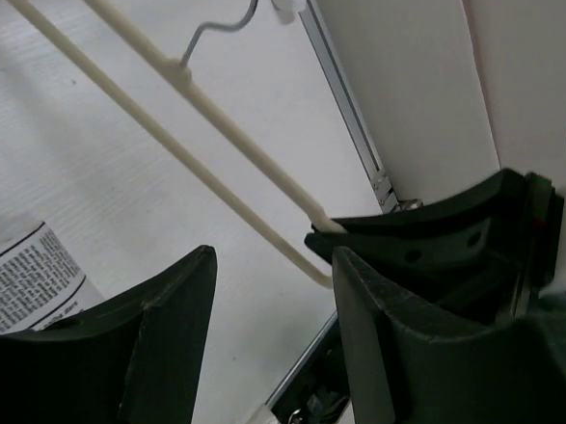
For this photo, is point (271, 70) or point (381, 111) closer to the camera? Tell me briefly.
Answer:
It looks like point (271, 70) is nearer.
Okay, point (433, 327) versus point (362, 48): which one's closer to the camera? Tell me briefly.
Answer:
It's point (433, 327).
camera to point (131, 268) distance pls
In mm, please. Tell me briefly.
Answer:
That's 331 mm.
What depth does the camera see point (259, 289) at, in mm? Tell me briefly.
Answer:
That's 424 mm.
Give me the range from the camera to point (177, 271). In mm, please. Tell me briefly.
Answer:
I'd say 112 mm.
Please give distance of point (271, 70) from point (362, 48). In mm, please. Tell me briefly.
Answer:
approx 172 mm
